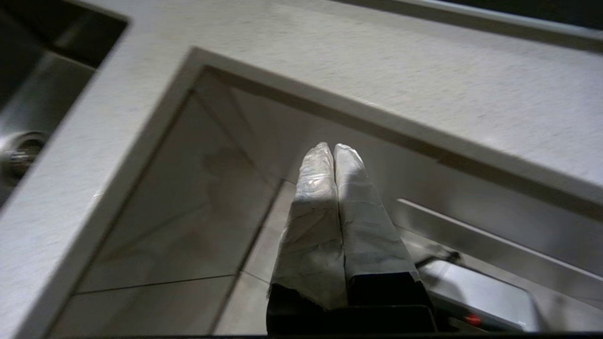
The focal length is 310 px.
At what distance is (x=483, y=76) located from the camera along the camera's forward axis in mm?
331

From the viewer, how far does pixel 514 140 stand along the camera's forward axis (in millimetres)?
311

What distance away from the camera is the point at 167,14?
15.77 inches

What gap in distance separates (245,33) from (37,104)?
1.922 ft

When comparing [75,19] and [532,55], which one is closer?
[532,55]

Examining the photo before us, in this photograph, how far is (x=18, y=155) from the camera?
636 mm

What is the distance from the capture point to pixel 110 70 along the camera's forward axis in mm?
387

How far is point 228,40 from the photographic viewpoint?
0.372 m

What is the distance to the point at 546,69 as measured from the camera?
0.329 meters

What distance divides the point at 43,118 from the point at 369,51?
70.2 cm

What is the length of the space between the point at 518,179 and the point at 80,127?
50.7 cm

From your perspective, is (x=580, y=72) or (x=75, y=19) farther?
(x=75, y=19)

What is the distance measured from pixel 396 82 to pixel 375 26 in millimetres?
76

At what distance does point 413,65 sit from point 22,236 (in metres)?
0.470

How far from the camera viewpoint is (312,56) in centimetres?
34.8

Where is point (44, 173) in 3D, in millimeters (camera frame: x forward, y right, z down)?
(352, -299, -2)

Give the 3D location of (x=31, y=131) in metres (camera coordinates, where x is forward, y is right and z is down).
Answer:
(0.650, -0.580, -0.093)

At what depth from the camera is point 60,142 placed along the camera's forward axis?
14.29 inches

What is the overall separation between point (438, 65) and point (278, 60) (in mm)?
179

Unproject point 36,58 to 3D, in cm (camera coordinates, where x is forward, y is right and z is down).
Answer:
(67.1, -58.9, -25.9)
